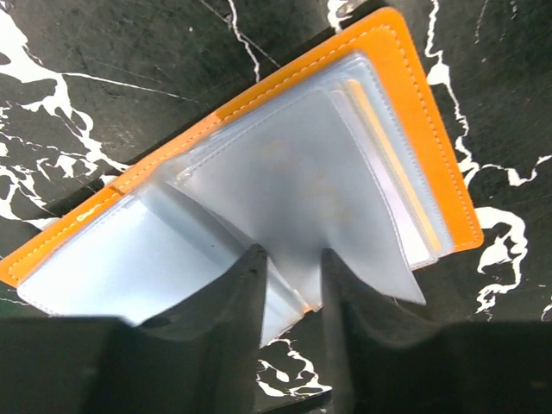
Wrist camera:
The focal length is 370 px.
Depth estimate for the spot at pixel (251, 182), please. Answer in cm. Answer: 12.4 cm
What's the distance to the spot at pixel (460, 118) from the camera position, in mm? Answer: 120 mm
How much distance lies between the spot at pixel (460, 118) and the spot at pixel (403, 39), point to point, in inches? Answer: 1.4 in
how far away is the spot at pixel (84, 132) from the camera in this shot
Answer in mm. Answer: 119 mm
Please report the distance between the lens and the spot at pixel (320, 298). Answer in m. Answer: 0.168 m
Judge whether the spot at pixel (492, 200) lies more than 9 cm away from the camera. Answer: Yep
